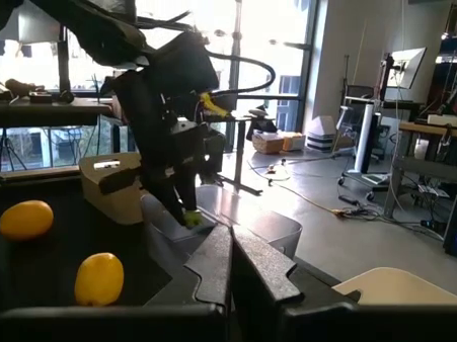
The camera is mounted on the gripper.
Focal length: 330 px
> I want to touch the yellow lemon located at (99, 276). How should I move, in my own frame?
a. right by 12 centimetres; down by 16 centimetres; forward by 20 centimetres
b. left by 12 centimetres; down by 16 centimetres; forward by 20 centimetres
c. left by 12 centimetres; up by 16 centimetres; forward by 20 centimetres
d. right by 12 centimetres; up by 16 centimetres; forward by 20 centimetres
b
